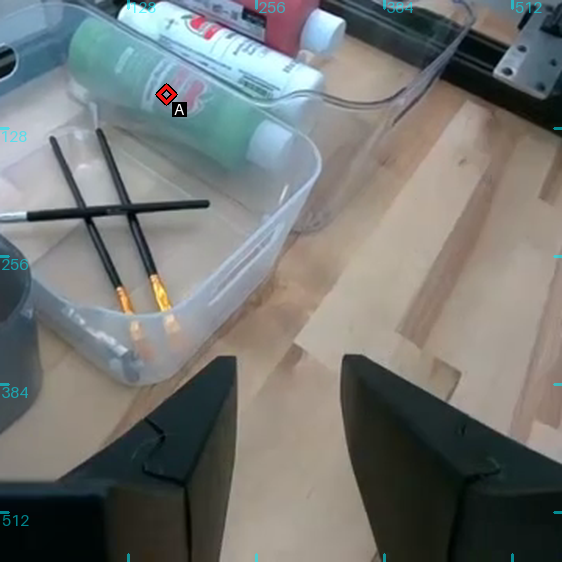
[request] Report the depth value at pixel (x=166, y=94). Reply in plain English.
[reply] Measured from the camera, pixel (x=166, y=94) is 313 mm away.
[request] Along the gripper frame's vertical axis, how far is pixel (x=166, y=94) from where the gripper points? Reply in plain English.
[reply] The TCP, moving up or down in the tool frame to center on pixel (x=166, y=94), needs to go 61 mm up.
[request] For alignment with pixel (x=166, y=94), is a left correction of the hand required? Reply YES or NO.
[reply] YES
